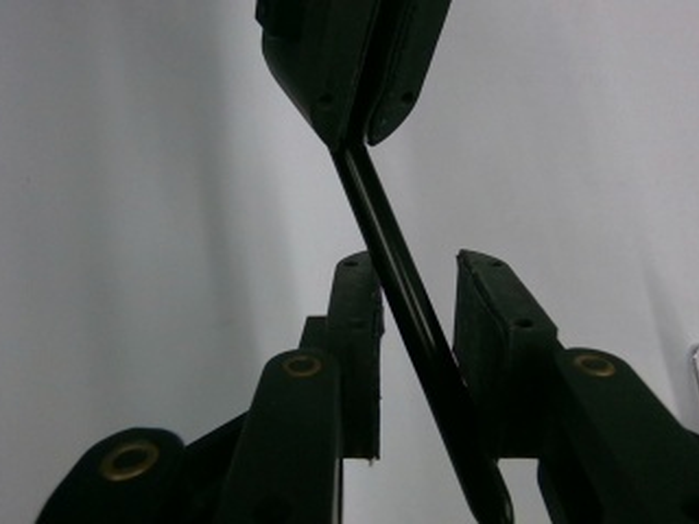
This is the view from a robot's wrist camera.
(1) What's the depth to the handle located at (x=407, y=317)? Tell me briefly.
Solution: The handle located at (x=407, y=317) sits about 0.078 m away.
(2) Would pixel (x=479, y=173) be farther from the viewpoint than pixel (x=300, y=103)? True or false?
Solution: true
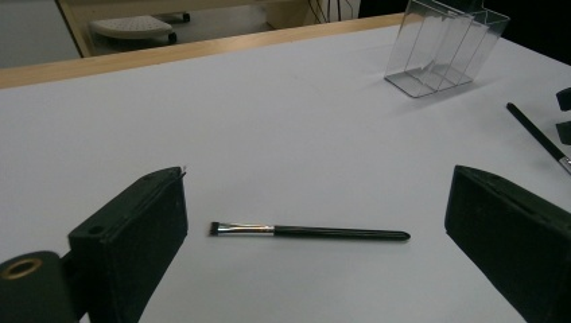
(3) What's the depth to pixel (x=23, y=111)? Tell me briefly.
Solution: Pixel (x=23, y=111) sits about 0.291 m away.
(4) Would pixel (x=543, y=46) be farther from the viewpoint than pixel (x=447, y=28)? True or false?
Solution: true
